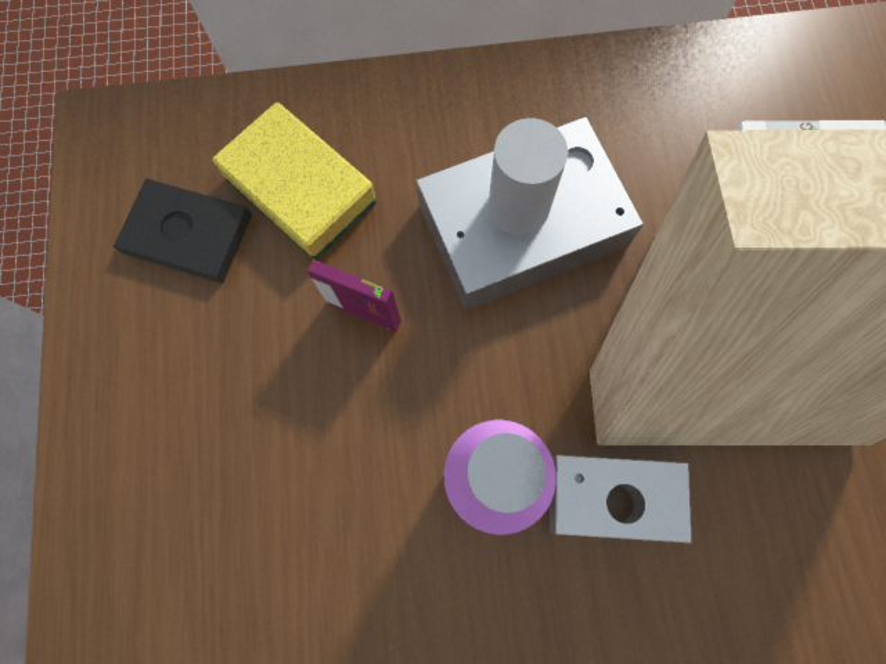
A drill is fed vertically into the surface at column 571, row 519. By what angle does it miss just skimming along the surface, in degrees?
90
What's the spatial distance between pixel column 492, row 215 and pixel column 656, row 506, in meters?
0.186
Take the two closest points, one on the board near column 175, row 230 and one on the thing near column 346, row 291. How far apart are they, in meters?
0.069
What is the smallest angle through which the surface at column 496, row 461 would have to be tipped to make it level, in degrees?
0
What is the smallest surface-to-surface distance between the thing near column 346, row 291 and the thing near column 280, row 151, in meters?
0.025
